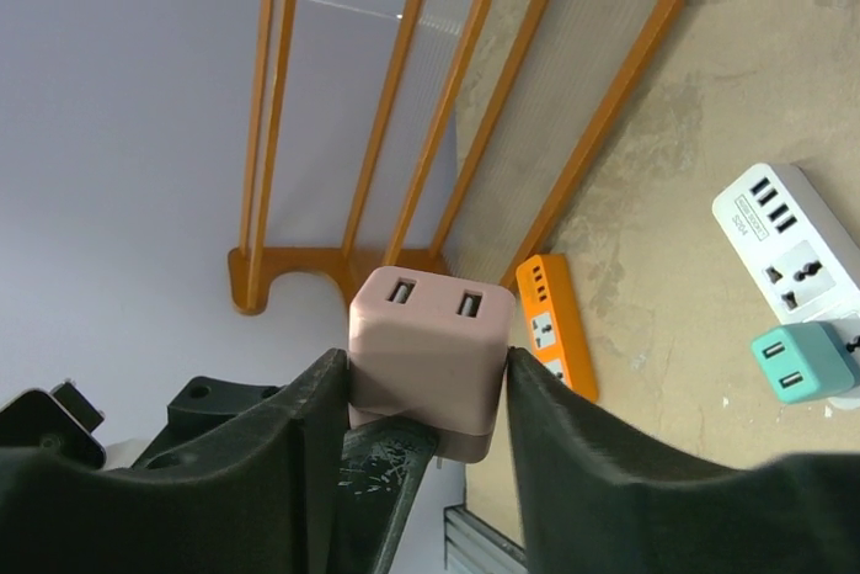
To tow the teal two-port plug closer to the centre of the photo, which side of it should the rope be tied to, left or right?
Left
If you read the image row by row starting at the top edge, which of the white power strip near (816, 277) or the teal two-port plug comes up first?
The white power strip
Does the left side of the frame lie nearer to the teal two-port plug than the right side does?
No
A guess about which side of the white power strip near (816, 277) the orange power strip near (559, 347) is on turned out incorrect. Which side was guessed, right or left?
Right
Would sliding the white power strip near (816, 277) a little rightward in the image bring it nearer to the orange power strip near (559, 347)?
No
